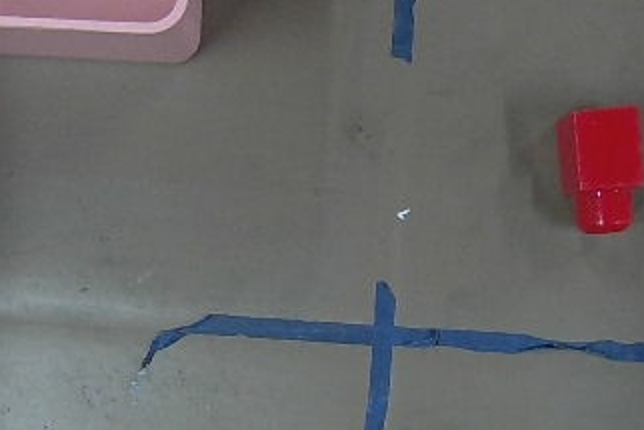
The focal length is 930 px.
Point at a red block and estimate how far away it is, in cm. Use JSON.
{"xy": [601, 141], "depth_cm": 42.4}
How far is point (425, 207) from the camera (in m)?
0.46
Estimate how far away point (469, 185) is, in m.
0.46
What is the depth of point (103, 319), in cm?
45.4
